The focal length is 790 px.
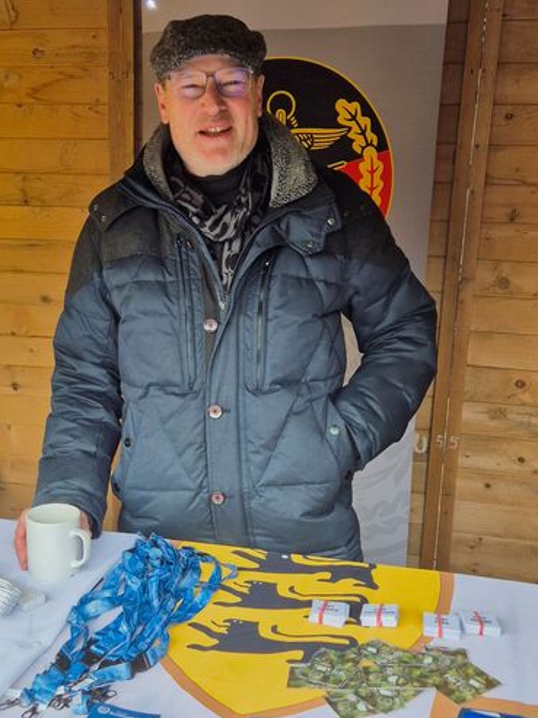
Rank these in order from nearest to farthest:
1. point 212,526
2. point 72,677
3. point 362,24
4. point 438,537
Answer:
point 72,677
point 212,526
point 362,24
point 438,537

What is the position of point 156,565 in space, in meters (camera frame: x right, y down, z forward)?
(-0.15, 0.28, 1.06)

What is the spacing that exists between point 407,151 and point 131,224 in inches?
47.8

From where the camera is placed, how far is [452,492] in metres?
2.69

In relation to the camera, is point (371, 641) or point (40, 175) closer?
point (371, 641)

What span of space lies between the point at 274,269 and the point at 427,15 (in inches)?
50.4

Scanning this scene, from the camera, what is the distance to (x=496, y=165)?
2.46 metres

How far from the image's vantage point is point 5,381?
2867 millimetres

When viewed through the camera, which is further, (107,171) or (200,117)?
(107,171)

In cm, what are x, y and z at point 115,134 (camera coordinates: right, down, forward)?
(-51, -74, 259)

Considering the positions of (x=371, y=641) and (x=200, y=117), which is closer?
(x=371, y=641)

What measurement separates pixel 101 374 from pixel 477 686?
83 cm

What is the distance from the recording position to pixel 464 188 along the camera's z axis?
246cm

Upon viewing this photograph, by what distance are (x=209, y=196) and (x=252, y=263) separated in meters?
0.21

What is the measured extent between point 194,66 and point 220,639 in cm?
95

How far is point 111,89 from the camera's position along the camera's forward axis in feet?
8.40

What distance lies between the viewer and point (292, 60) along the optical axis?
2.37 metres

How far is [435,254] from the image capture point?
8.35 ft

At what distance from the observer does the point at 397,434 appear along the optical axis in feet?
4.96

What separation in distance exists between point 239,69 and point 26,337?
1.71m

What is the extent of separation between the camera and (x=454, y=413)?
2620 millimetres

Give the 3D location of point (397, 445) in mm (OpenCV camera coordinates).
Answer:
(399, 271, 2521)

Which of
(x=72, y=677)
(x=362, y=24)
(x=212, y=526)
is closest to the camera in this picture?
(x=72, y=677)
